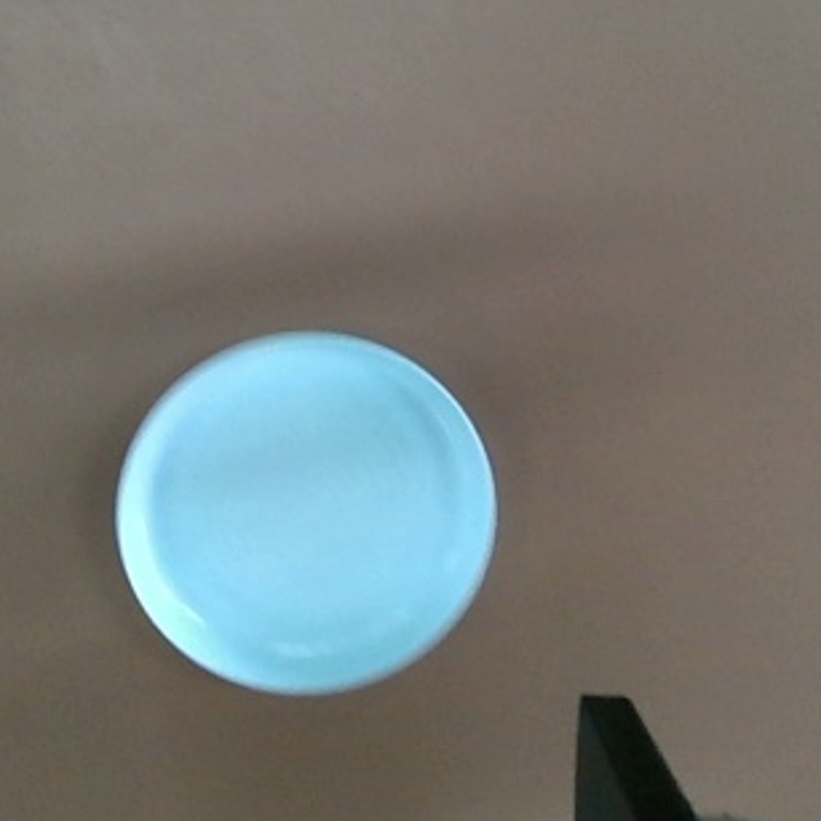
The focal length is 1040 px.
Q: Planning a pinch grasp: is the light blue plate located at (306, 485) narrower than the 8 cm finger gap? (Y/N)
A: N.
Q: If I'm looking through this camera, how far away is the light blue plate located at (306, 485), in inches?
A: Approximately 20.5 in.
